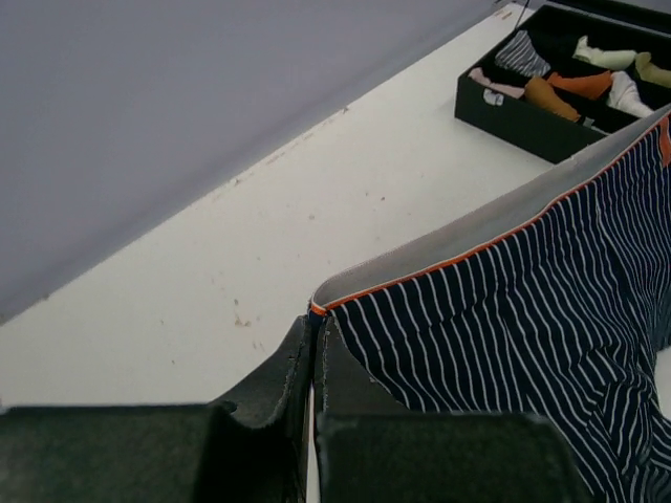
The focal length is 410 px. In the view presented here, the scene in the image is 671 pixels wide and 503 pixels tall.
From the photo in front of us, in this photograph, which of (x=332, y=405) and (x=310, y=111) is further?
(x=310, y=111)

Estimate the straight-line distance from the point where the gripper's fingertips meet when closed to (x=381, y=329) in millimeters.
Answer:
27

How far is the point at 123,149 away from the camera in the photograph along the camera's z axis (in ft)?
1.799

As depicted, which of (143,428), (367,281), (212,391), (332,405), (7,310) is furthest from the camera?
(7,310)

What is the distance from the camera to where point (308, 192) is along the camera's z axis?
2.072ft

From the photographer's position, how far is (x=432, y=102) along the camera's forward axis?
27.75 inches

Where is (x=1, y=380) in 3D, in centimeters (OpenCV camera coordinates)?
(-44.6, 16.5, 52.9)

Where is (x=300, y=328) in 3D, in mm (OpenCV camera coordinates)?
(-13, 23, 127)

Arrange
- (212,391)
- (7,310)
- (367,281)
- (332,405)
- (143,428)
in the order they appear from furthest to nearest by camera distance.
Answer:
(7,310), (212,391), (367,281), (332,405), (143,428)

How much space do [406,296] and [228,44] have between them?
517 mm

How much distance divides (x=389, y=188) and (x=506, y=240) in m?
0.428

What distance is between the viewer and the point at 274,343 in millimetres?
505

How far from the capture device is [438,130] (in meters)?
0.665

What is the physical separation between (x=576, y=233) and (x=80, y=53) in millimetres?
521

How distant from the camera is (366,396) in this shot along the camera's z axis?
7.9 centimetres

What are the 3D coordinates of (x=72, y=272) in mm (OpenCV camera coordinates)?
(-405, 27, 608)

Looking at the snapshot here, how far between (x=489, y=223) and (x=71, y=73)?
1.625 ft

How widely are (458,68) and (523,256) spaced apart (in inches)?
25.54

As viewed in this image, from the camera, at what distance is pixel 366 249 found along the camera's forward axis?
0.560 metres

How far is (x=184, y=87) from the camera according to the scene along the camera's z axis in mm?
546

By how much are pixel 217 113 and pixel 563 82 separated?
52.2 cm

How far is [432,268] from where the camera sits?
17.0 cm

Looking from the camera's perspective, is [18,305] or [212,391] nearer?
[212,391]

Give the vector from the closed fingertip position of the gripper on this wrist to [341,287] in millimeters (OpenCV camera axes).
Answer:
(8, -13, 1)

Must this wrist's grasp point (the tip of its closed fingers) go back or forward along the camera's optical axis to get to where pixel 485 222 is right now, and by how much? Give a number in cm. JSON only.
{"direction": "forward", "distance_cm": 4.2}

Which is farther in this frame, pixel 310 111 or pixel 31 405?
pixel 310 111

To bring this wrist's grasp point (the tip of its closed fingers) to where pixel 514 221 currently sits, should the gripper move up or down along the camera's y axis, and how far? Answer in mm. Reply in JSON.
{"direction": "up", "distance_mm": 41}
